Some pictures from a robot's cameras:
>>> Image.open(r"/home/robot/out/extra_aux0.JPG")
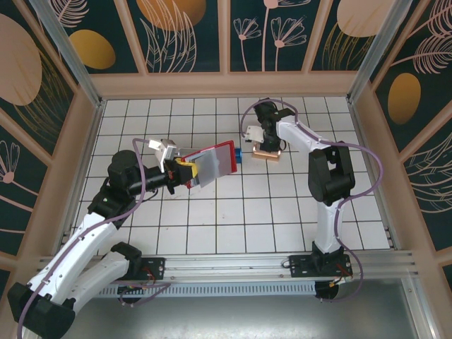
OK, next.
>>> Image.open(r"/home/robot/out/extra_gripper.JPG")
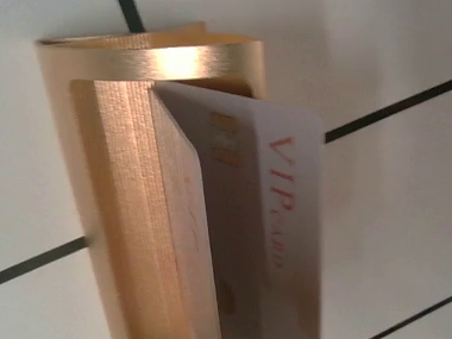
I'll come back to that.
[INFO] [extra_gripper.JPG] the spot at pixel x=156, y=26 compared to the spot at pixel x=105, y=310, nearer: The spot at pixel x=156, y=26
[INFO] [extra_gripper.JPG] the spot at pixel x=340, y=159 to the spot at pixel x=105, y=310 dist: 3.7 inches
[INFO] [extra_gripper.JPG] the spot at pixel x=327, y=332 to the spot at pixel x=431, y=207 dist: 2.6 inches
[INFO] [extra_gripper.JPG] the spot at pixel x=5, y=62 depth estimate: 4.7 inches
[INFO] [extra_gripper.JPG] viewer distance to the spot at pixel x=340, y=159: 6.3 inches
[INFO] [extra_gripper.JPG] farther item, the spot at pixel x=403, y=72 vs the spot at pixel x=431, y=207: The spot at pixel x=431, y=207
